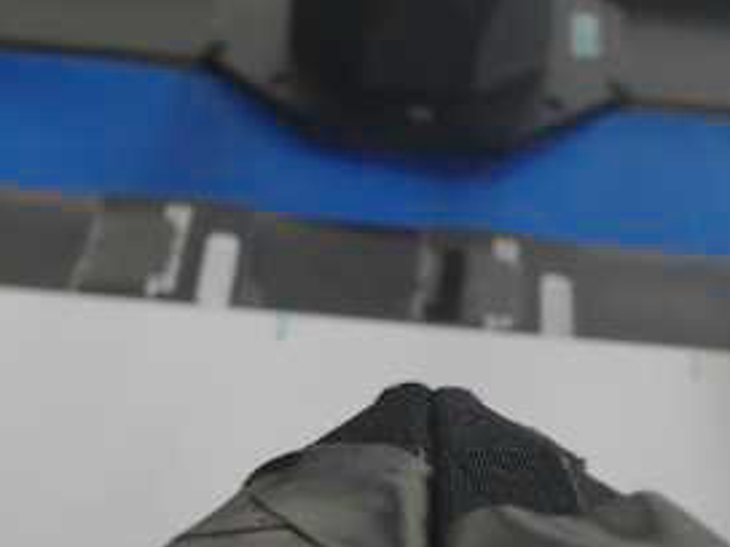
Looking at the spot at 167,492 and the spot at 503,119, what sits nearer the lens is the spot at 167,492.
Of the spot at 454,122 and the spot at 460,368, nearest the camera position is the spot at 460,368.
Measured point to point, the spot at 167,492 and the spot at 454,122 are 42.3 centimeters apart.
